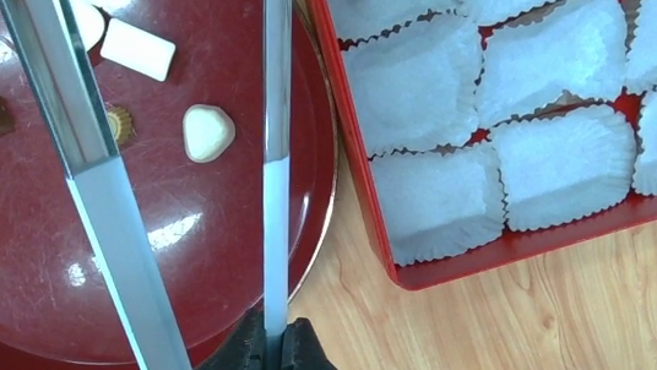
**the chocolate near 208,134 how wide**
3 cm or so.

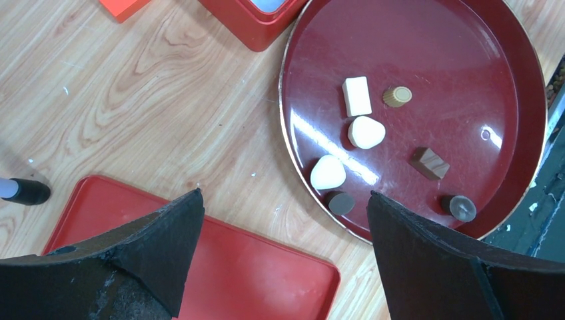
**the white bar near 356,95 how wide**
2 cm or so.

